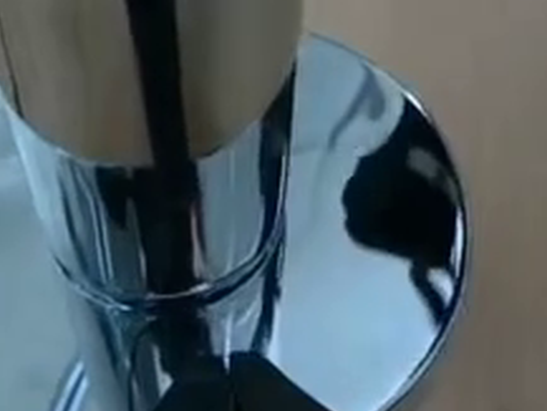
> Seen from the camera, which is farther off, pixel [316, 371] or pixel [195, 379]?
Pixel [316, 371]
> How far is pixel [384, 170] from me, looking through this camera, in centimeters? No need to be exact.
About 16 centimetres
> Find the distance between pixel [386, 243] and the camera. (in centimeters) No need to be exact.
About 15 centimetres
> is the camera less than 30 centimetres away from pixel [374, 379]
True or false?
True
